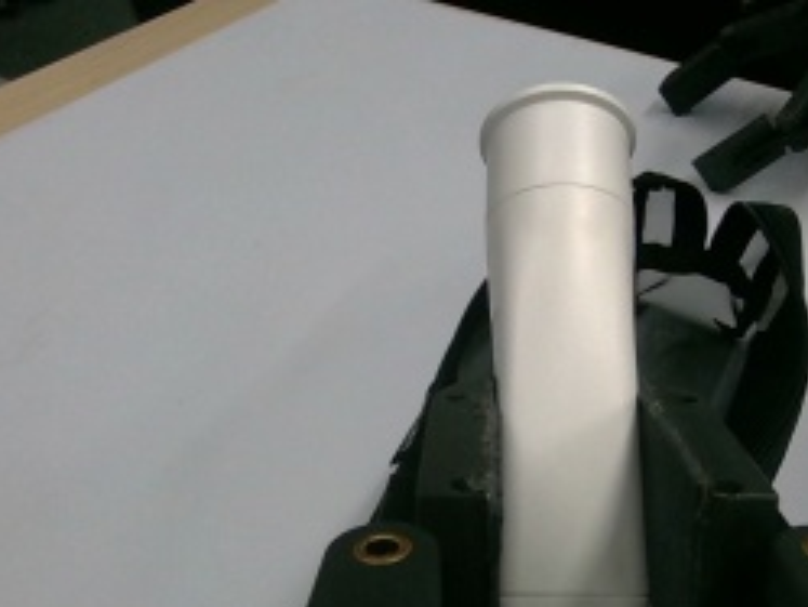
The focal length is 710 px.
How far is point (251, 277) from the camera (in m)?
0.307
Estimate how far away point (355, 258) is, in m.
0.318
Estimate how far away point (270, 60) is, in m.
0.444
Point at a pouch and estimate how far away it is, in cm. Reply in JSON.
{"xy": [757, 306], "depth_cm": 26.7}
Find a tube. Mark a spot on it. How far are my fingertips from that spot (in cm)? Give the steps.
Where the fingertips would meet: pixel (563, 436), depth ≈ 11.4 cm
Tube: pixel (563, 326), depth ≈ 10.6 cm
Forward = object depth − fingertip depth = 10.6 − 11.4 = -0.8 cm
Right of the fingertips ≈ -0.1 cm
Down from the fingertips ≈ -1.7 cm
Straight-line distance = √(forward² + right² + down²) = √((-0.8)² + (-0.1)² + (-1.7)²) = 1.9 cm
